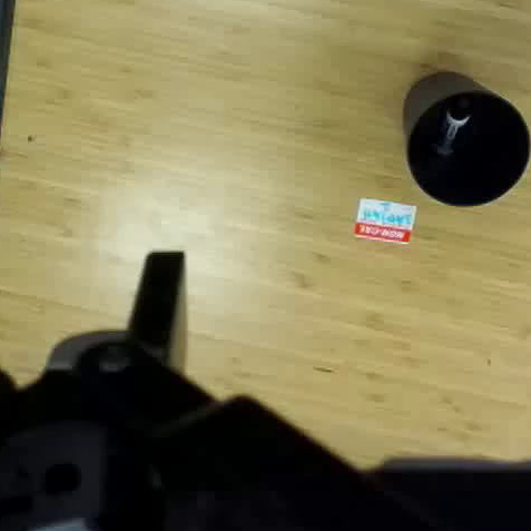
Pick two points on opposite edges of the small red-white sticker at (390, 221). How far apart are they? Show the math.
Real size ≈ 5.2 cm
Endpoints: (357, 217), (413, 225)
Apparent size = sqrt((413 - 357)^2 + (225 - 217)^2) = 57 px
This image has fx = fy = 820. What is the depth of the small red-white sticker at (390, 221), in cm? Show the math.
Depth = focal length * real size / apparent size = 820 * 5.2 / 57 = 74.8 cm
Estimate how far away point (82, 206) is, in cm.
77.1
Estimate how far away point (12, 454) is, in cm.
10.6
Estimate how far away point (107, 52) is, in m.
0.72
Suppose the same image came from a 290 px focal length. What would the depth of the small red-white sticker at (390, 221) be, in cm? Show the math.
Depth = focal length * real size / apparent size = 290 * 5.2 / 57 = 26.5 cm
